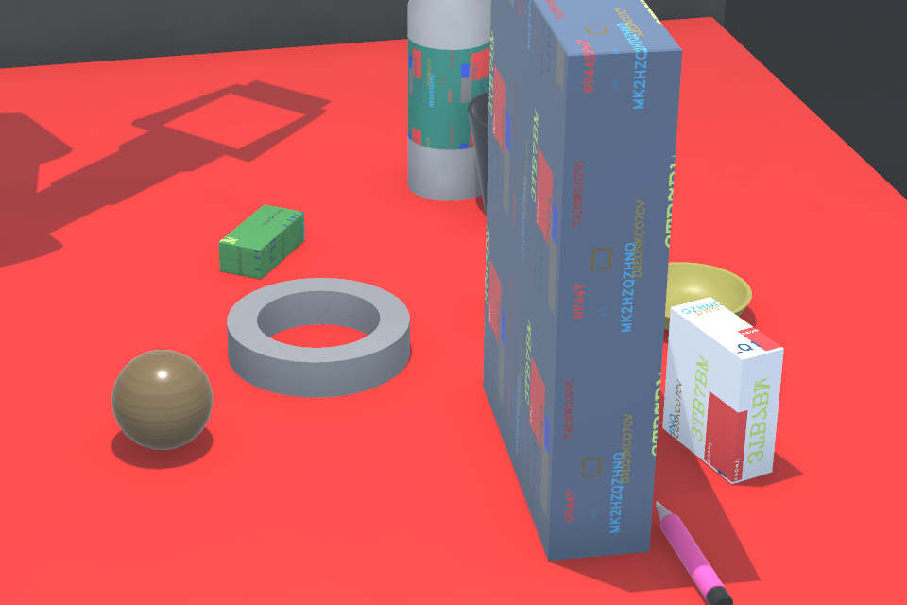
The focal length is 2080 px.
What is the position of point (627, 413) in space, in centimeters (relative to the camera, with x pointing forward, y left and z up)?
(105.8, -8.9, -5.6)

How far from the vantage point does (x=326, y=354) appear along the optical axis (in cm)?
124.0

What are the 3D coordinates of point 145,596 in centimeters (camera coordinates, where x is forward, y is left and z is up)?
(105.9, 15.7, -15.0)

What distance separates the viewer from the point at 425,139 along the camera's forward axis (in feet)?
4.862

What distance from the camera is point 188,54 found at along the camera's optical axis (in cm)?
175.9

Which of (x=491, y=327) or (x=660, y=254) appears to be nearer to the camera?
(x=660, y=254)

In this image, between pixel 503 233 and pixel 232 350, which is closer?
pixel 503 233

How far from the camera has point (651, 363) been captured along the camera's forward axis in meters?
1.047

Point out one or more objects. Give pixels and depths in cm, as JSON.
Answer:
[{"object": "box", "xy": [579, 261], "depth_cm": 101.3}, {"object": "marker", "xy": [693, 558], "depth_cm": 107.6}]

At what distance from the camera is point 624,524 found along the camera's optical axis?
3.572 feet

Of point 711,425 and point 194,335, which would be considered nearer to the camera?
point 711,425

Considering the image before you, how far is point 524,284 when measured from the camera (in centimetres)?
110.4

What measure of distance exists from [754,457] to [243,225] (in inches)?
16.44

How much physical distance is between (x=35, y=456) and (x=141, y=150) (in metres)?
0.443

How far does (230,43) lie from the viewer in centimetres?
176.4

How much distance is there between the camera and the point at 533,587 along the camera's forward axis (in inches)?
42.13

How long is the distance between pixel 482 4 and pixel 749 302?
295 millimetres

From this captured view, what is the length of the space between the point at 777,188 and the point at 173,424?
559 millimetres
